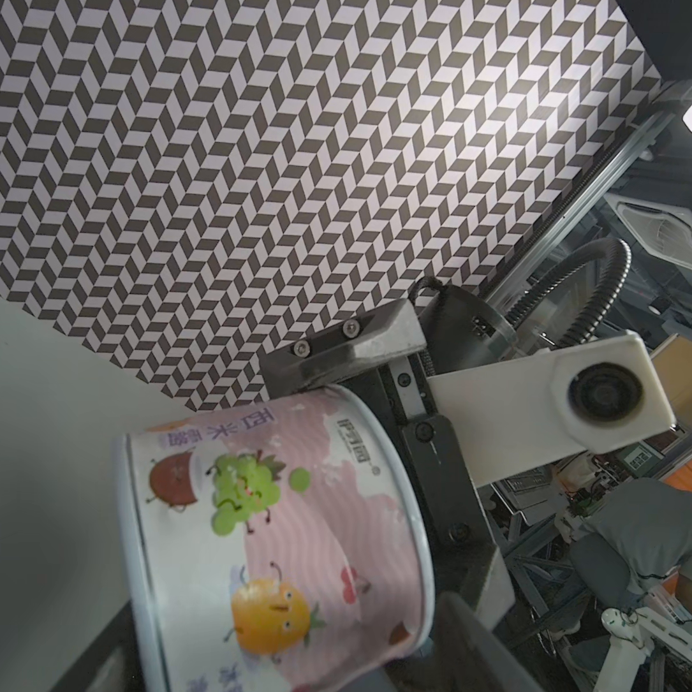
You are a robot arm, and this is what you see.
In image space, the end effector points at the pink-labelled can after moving up.
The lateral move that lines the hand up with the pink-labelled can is 0.1 centimetres left.
